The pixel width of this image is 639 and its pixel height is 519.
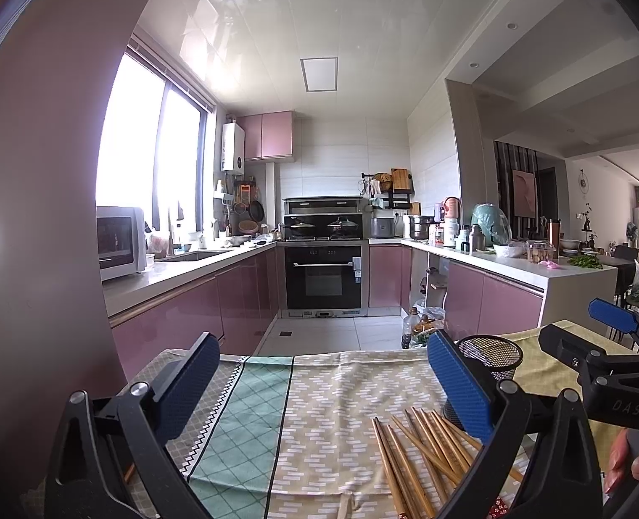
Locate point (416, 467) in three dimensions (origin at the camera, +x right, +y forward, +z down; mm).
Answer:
(98, 186, 212)

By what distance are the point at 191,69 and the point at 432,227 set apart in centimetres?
242.6

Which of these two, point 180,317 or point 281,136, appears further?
point 281,136

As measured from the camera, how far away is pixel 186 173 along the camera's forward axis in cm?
202.8

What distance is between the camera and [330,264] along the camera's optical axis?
2.51m

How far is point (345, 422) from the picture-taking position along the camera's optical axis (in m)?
0.27

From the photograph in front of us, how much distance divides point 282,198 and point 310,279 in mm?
1064

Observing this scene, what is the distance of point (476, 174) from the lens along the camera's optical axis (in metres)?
1.70

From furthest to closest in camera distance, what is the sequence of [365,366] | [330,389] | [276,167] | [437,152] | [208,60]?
[276,167] > [437,152] > [208,60] > [365,366] > [330,389]

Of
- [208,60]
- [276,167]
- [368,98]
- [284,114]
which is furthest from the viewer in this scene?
[276,167]

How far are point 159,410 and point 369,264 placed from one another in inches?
98.47

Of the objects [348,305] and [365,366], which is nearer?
[365,366]

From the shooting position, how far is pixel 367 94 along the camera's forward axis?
2.20 meters

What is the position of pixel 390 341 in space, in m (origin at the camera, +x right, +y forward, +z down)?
(0.583, 2.009, 0.672)

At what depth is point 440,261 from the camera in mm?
1653

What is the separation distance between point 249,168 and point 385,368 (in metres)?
2.97

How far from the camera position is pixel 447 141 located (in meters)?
1.82

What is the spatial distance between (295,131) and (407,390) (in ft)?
10.21

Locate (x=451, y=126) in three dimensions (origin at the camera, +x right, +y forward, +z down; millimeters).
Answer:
(1061, 1698, -1077)

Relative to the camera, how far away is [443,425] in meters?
0.24

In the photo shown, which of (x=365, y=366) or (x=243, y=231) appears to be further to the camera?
(x=243, y=231)

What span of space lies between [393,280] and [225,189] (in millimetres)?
1937

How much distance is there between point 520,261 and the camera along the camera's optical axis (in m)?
0.88
